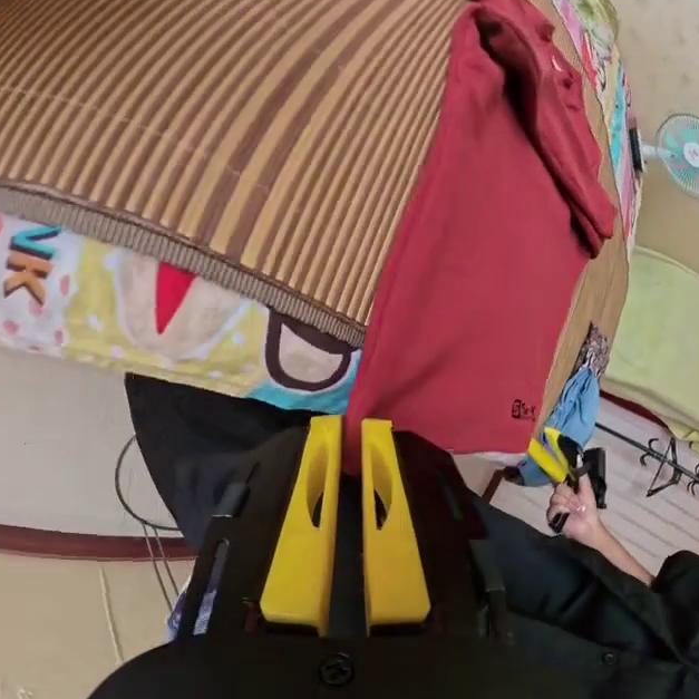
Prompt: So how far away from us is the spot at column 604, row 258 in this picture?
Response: Somewhere near 67.5 centimeters.

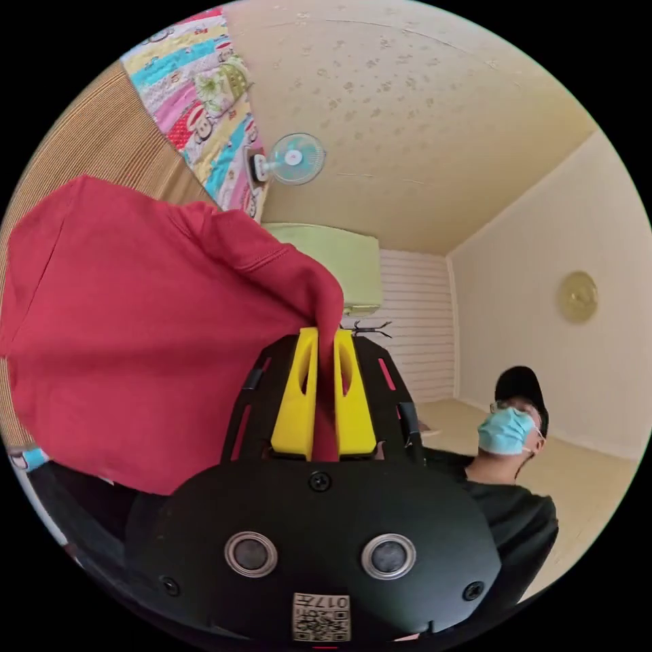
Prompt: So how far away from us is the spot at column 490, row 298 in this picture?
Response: Somewhere near 176.3 centimeters.

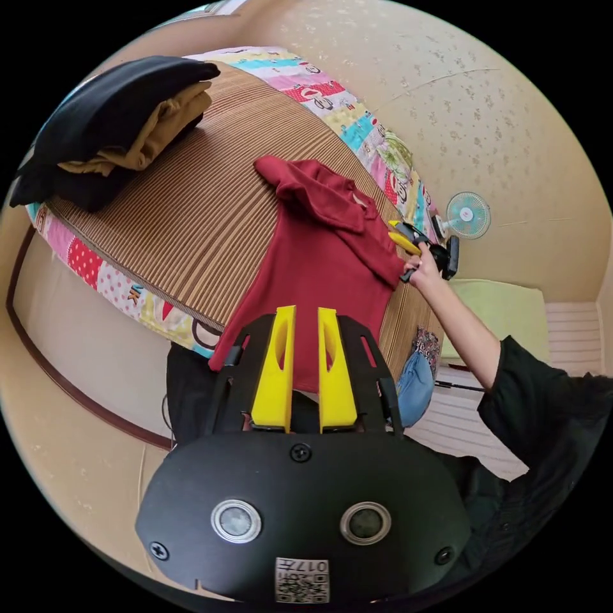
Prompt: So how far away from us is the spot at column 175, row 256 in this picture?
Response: Somewhere near 25.5 centimeters.

